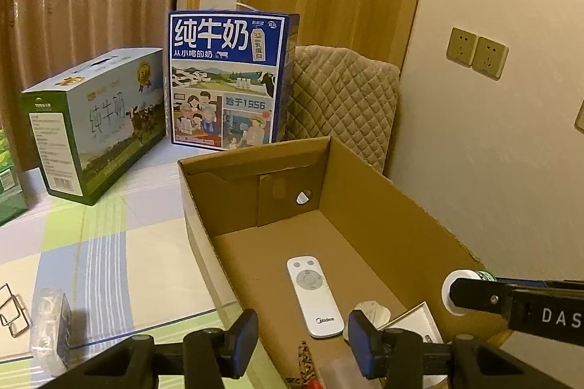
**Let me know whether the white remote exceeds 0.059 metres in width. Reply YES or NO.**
NO

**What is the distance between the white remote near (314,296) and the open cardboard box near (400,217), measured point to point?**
Close to 0.135 metres.

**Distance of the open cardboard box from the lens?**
It's roughly 0.362 metres from the lens.

